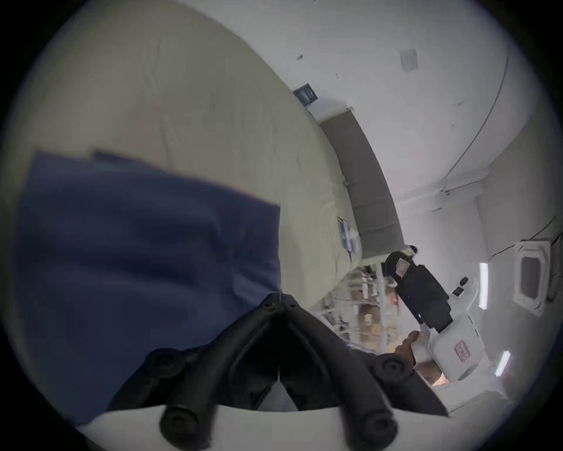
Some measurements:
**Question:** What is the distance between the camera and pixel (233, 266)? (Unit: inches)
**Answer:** I'd estimate 6.7 inches.

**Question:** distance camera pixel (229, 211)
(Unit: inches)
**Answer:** About 7.3 inches.

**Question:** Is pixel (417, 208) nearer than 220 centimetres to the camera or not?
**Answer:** no

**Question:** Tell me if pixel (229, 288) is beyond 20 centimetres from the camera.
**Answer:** no

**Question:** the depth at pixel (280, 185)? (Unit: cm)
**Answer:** It's about 31.6 centimetres away.

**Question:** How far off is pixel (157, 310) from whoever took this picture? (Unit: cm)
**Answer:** Pixel (157, 310) sits about 9.4 centimetres away.

